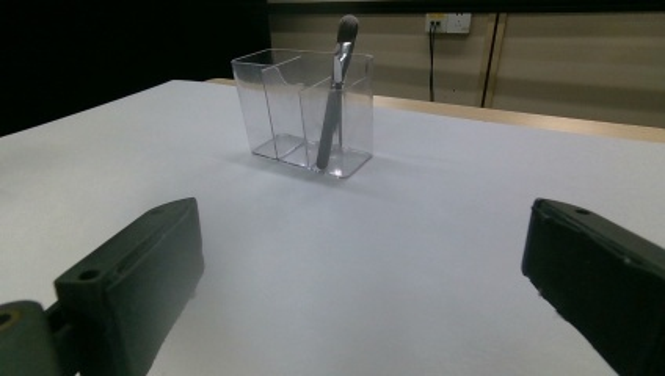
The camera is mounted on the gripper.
- Which one is deeper in the image, the spot at pixel <410, 91> or the spot at pixel <311, 301>?
(1) the spot at pixel <410, 91> (2) the spot at pixel <311, 301>
- 1
- Which one is deeper in the image, the spot at pixel <410, 168> or the spot at pixel <215, 126>?
(1) the spot at pixel <215, 126> (2) the spot at pixel <410, 168>
- 1
- Which one is deeper in the image, the spot at pixel <287, 303> or the spot at pixel <160, 107>?
(1) the spot at pixel <287, 303> (2) the spot at pixel <160, 107>
- 2
- From the viewpoint of this shot, is the spot at pixel <394, 293> under 20 inches away?
(1) Yes (2) No
- 1
- what's the real distance the spot at pixel <160, 107> to the spot at pixel <410, 168>
(1) 28 inches (2) 17 inches (3) 10 inches
- 2
